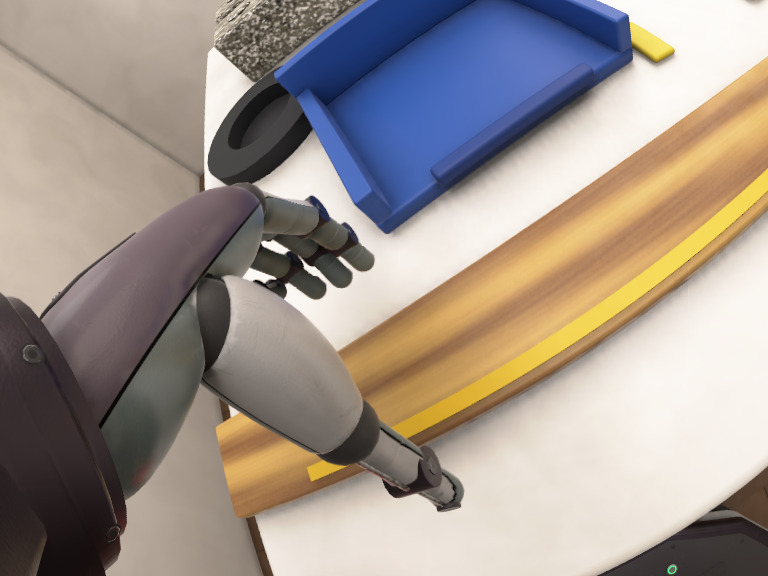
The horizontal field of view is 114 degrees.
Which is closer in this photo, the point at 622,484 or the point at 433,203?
the point at 622,484

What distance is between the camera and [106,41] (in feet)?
4.400

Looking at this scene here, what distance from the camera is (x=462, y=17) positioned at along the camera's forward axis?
35.5cm

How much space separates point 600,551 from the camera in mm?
163

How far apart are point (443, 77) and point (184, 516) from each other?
133.3 cm

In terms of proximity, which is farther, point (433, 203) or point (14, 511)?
point (433, 203)

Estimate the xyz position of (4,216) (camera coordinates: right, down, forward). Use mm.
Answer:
(-1338, -252, 880)

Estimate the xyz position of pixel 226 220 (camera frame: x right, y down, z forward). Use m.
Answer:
(-0.042, -0.018, 0.096)

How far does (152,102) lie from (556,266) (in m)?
2.314

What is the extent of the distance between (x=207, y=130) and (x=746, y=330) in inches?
30.84

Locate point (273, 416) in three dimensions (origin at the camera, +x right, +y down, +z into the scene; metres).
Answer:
(-0.027, 0.031, 0.087)

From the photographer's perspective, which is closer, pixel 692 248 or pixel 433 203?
pixel 692 248

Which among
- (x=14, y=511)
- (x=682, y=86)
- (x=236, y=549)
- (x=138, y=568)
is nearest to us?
(x=14, y=511)

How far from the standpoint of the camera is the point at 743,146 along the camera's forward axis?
171 millimetres

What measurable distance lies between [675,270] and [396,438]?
18.5 cm

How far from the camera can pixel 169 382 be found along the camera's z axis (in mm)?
61

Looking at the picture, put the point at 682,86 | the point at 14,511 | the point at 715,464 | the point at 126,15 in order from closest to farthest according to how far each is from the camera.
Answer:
the point at 14,511, the point at 715,464, the point at 682,86, the point at 126,15

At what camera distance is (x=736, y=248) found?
175 millimetres

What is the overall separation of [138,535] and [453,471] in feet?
3.675

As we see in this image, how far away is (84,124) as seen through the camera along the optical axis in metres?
1.460

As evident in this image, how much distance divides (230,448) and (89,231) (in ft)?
4.842

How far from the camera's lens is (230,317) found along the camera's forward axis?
0.262ft

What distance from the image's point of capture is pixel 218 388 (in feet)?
0.265
